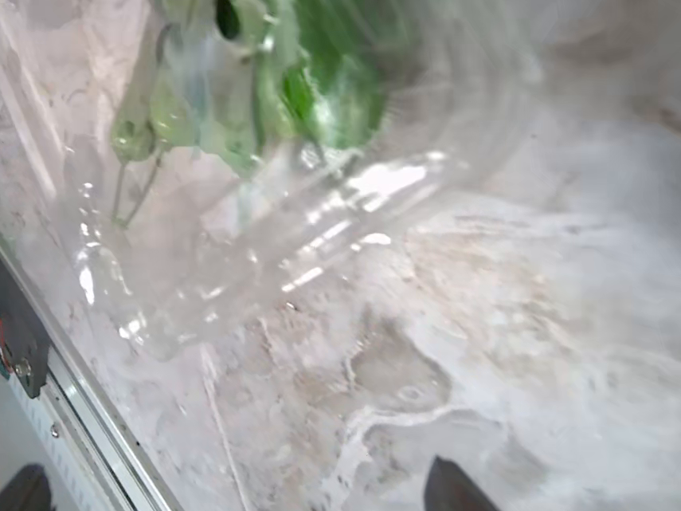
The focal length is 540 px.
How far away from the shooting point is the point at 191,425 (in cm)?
27.2

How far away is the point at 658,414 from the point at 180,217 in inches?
6.81

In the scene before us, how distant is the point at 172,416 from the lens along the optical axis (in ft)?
0.921

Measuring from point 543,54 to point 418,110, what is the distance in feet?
0.109

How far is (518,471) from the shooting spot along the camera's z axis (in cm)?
16.9

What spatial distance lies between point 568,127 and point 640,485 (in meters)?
0.082

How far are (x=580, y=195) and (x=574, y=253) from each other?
13 mm

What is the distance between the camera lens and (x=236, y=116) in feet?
0.527

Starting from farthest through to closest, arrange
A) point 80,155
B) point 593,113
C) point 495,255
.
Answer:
point 80,155
point 495,255
point 593,113

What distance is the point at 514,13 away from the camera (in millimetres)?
130

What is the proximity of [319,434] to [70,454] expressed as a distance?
26.5cm

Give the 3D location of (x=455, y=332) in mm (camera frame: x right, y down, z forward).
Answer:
(31, 19, 167)

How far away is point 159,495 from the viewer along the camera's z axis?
316 millimetres

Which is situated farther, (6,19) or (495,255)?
(6,19)

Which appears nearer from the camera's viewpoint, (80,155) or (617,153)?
(617,153)

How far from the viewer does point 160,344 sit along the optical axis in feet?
0.881

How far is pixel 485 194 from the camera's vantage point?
0.487ft

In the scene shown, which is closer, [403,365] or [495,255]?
[495,255]

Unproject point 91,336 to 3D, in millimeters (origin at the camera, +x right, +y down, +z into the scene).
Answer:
(-154, 46, 316)

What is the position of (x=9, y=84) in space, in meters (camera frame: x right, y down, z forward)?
(-0.210, -0.101, 0.299)

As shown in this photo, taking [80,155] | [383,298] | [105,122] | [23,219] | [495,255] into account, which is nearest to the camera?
[495,255]

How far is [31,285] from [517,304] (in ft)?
1.112

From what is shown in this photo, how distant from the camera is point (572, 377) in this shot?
15.1 centimetres
